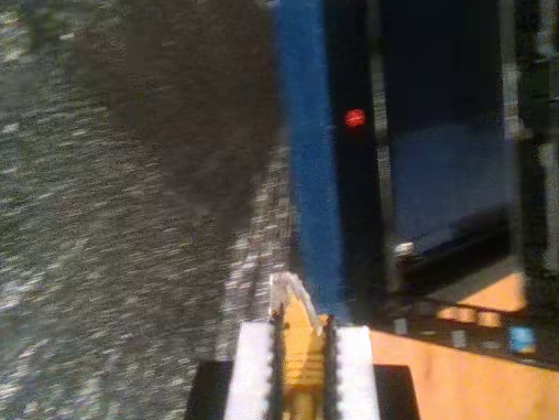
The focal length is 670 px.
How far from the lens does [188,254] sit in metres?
0.334

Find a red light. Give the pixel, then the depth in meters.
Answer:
(354, 119), 0.412 meters

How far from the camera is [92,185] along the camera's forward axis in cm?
29.7

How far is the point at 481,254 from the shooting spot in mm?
526

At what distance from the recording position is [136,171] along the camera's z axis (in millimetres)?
311

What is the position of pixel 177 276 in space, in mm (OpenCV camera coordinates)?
(-49, 32, 330)

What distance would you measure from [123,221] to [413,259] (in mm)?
229

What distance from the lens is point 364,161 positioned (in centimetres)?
42.1

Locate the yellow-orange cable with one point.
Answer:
(303, 368)

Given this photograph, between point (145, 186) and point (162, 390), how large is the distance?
0.098 metres

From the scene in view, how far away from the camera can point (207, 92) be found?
1.097 ft

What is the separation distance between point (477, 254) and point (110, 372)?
0.317 meters

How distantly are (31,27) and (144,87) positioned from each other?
0.055 m

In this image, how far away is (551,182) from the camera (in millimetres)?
344

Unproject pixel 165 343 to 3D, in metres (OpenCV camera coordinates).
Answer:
(-0.054, 0.064, 0.327)

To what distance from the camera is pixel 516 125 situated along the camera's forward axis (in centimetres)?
34.6

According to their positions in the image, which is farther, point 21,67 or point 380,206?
point 380,206

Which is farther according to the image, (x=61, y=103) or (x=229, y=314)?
(x=229, y=314)
